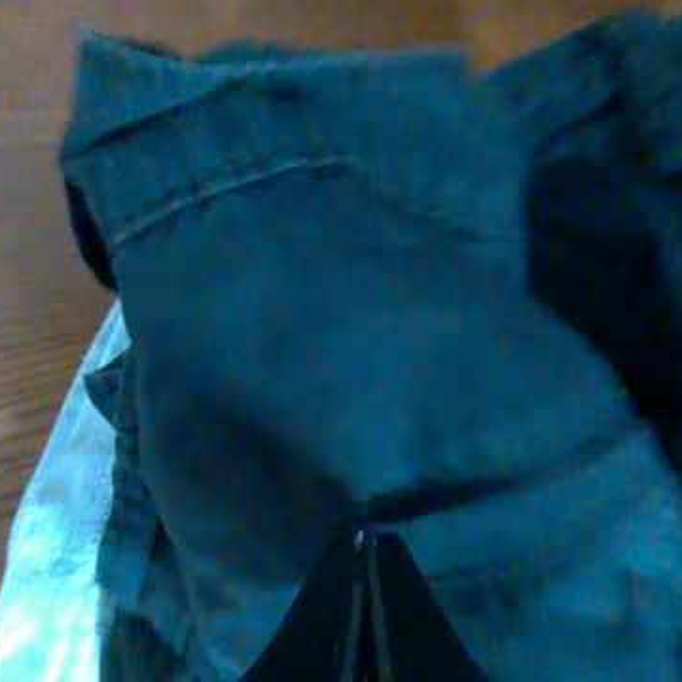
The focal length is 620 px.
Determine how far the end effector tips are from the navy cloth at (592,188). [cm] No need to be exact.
About 12 cm.

